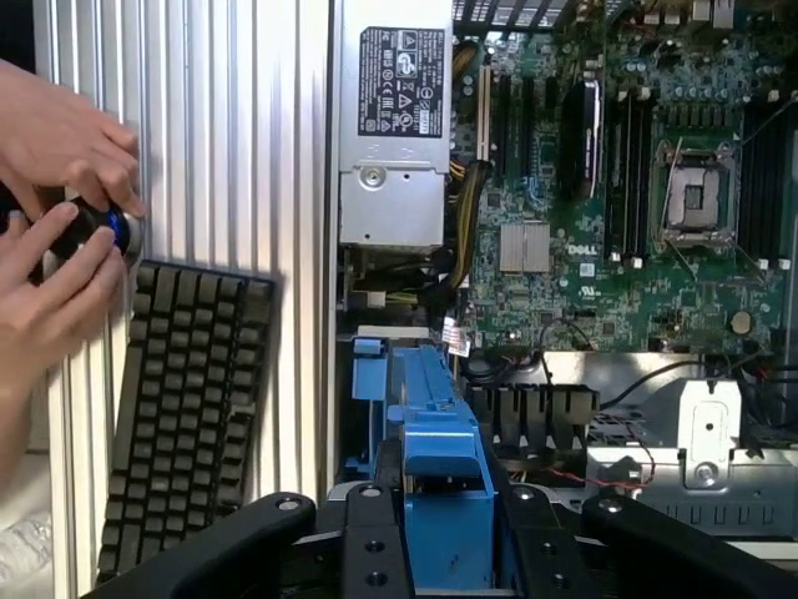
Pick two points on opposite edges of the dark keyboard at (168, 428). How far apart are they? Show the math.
Real size: about 11.9 cm
Opposite edges: (117, 421), (248, 439)
Size in the image = sqrt((248 - 117)^2 + (439 - 421)^2) = 132 px
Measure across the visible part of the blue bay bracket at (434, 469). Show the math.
Real size: about 2.1 cm
Opposite edges: (405, 474), (486, 461)
Size in the image = sqrt((486 - 405)^2 + (474 - 461)^2) = 82 px
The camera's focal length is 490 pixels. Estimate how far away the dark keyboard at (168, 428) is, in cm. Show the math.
Depth = focal length * real size / size in the image = 490 * 11.9 / 132 = 44.2 cm
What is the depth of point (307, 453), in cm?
47.3
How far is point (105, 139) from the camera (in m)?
0.43
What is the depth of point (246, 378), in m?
0.44
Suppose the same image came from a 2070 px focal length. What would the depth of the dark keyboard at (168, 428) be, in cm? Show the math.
Depth = focal length * real size / size in the image = 2070 * 11.9 / 132 = 186.6 cm
